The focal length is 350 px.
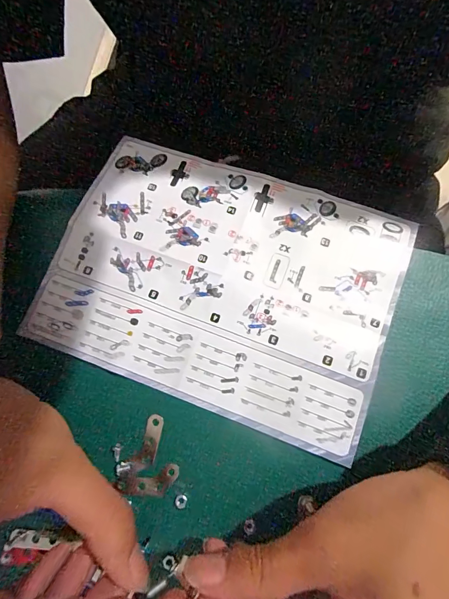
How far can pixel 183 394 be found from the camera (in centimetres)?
22.2

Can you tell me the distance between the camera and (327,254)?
0.786 feet

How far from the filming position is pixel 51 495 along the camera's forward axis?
14.8 centimetres

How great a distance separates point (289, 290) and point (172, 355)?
87 mm

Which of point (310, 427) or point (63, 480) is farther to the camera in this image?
point (310, 427)

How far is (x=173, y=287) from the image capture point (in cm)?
23.7

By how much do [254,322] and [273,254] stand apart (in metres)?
0.049

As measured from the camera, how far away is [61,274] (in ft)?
0.790

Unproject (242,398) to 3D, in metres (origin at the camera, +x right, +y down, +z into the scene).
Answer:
(0.011, 0.062, 0.222)

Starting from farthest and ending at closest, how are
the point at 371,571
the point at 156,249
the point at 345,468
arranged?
the point at 156,249, the point at 345,468, the point at 371,571

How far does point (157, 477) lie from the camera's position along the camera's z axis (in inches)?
8.34

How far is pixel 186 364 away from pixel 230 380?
0.029 m

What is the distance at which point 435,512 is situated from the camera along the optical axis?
0.145 m

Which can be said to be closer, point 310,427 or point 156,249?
point 310,427

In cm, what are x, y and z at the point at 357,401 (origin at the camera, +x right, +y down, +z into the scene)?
(8.2, 6.3, 21.9)

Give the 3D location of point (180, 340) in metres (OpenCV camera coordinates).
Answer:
(-0.028, 0.027, 0.231)

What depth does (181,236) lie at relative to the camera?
0.797 ft

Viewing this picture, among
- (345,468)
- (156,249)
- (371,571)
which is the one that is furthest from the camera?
(156,249)

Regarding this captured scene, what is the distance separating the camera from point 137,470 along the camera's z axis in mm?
212

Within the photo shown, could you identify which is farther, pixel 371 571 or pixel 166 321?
pixel 166 321

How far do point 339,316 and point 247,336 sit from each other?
61 mm

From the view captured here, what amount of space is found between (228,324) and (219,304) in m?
0.015
